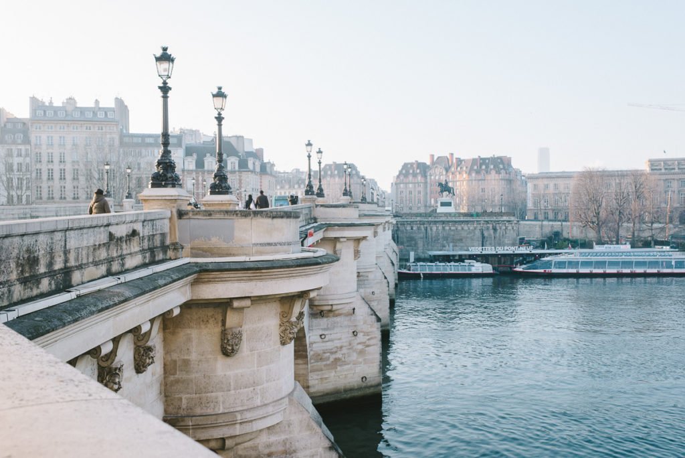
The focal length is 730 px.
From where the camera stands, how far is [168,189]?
10.7m

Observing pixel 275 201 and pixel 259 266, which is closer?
pixel 259 266

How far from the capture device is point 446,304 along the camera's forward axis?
51.6 metres

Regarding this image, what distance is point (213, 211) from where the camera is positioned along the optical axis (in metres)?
10.8

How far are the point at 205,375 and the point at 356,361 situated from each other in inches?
605

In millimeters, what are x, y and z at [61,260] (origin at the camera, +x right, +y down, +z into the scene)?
(-2661, 301, 6938)

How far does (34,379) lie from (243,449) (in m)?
9.05

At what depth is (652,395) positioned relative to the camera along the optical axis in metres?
26.2

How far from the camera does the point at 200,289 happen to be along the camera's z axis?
10.2m

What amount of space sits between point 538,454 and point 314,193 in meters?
20.1

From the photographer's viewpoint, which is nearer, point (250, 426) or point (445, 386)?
point (250, 426)

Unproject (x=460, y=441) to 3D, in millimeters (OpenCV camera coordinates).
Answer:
(3479, 6259, 21562)

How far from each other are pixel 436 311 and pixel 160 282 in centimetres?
4075

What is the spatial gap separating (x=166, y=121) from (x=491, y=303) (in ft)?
142

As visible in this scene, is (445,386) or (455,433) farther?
(445,386)

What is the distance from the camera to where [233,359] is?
10859mm

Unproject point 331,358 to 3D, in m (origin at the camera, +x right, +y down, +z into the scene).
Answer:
(-0.38, 4.44, 25.08)

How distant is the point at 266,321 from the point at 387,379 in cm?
1894

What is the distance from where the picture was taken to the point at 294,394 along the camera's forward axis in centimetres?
1248

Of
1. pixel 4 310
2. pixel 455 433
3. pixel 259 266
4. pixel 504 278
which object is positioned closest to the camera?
pixel 4 310

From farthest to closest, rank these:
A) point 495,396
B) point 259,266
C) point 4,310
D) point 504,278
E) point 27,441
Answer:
point 504,278
point 495,396
point 259,266
point 4,310
point 27,441

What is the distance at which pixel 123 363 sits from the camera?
27.0ft

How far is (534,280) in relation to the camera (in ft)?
228
